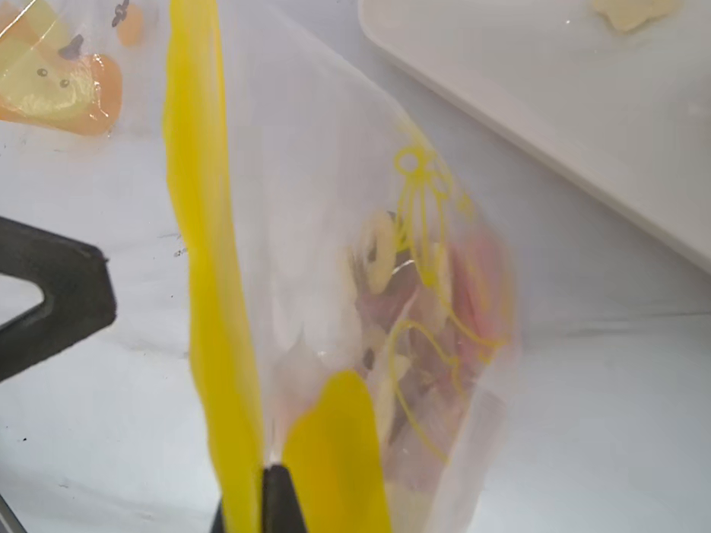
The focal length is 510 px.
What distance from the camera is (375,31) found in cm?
27.8

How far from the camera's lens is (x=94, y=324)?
10.0 cm

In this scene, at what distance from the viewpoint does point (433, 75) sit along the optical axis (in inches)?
10.20

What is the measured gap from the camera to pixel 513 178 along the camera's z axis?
255mm

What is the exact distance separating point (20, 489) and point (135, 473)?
10.2 cm

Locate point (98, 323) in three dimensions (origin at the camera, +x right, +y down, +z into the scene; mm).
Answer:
(-54, 11, 99)

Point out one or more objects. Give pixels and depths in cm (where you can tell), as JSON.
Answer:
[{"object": "yellow zip strip", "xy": [204, 228]}, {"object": "empty printed bag", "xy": [46, 78], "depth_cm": 31.4}]

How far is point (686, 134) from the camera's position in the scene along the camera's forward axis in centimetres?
23.4

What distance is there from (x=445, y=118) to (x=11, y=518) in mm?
364

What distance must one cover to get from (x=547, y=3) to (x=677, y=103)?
6.9cm

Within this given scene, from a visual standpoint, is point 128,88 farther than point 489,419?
Yes

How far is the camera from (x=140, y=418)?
11.78 inches

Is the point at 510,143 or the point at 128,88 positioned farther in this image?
the point at 128,88

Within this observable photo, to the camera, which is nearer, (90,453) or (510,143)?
(510,143)

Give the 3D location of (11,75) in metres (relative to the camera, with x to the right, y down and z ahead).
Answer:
(-0.241, -0.125, 0.309)

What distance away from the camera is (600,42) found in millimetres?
248

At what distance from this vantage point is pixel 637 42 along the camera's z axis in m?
0.244

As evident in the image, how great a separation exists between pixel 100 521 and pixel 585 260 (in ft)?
0.970
